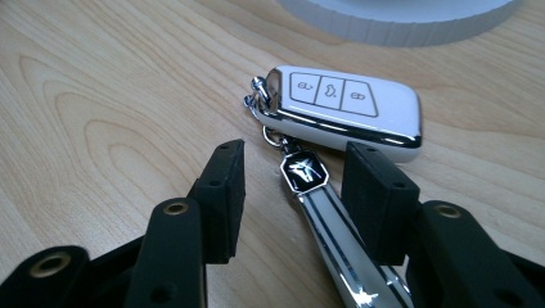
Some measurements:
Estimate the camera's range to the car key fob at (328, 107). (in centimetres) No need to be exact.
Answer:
About 11 cm
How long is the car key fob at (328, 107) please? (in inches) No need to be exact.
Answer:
About 3 in
